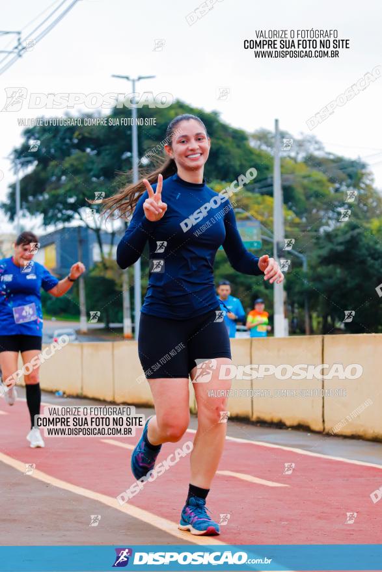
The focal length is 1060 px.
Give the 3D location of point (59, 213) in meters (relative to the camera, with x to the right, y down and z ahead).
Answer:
(-5.77, -3.18, 46.38)

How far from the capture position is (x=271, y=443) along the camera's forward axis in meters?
10.1

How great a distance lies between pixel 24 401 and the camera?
16719 millimetres

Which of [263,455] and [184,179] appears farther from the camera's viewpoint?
[263,455]

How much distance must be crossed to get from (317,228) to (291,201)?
952 centimetres

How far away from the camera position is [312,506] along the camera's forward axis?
6082 millimetres

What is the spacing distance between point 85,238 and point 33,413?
52882mm

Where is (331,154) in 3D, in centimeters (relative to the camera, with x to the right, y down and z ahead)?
(1032, -968, 7762)

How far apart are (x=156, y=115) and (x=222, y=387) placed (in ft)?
141

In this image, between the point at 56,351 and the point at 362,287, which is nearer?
the point at 56,351

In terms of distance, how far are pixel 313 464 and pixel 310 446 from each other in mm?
1438

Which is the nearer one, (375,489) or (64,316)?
(375,489)

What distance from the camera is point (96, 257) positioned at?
2731 inches

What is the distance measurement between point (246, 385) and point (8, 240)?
1827 inches

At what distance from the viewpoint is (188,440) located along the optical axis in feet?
34.2

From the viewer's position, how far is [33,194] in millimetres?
50062

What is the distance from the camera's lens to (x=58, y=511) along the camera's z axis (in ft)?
19.3

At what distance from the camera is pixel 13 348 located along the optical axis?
9.82m

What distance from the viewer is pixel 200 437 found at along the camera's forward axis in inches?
213

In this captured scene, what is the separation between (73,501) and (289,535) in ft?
5.48

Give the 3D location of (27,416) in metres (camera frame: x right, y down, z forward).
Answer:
(-2.11, 1.69, 13.59)

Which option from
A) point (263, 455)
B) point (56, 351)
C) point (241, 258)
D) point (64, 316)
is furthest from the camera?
point (64, 316)

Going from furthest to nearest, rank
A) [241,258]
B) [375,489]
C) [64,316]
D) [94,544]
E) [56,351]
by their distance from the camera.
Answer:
[64,316] → [56,351] → [375,489] → [241,258] → [94,544]
